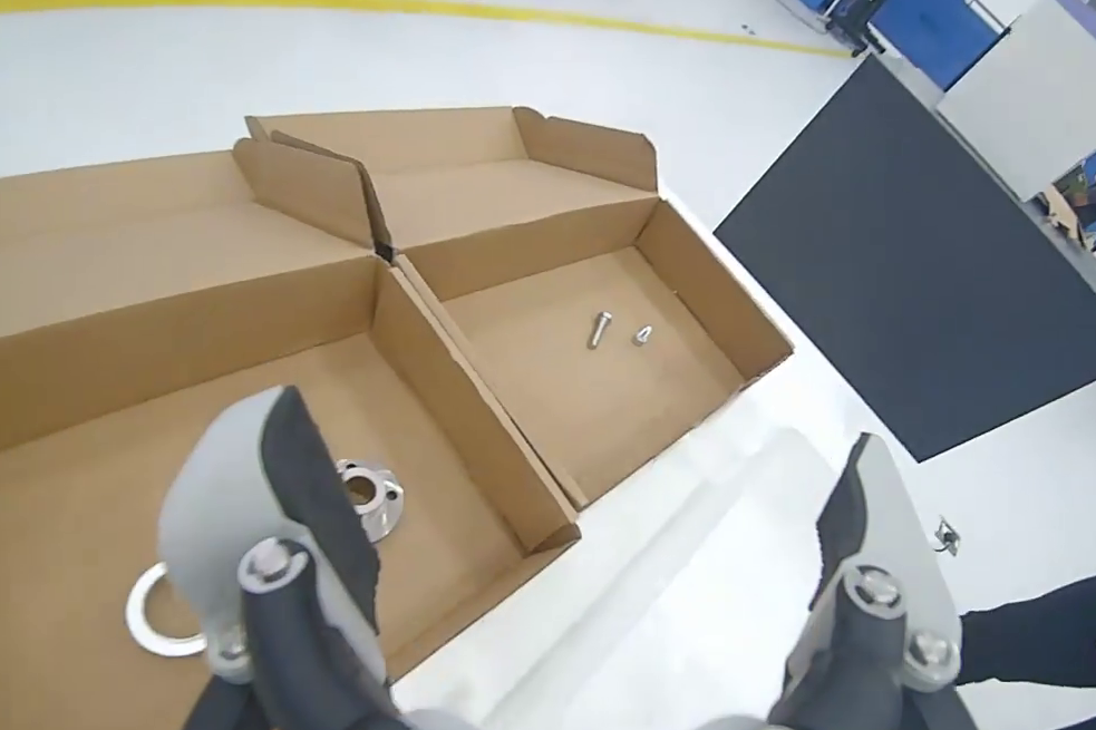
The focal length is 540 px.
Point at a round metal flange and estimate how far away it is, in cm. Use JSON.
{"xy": [374, 489], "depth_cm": 31.7}
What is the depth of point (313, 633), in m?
0.07
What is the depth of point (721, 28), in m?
3.80
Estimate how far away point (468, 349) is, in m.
0.34
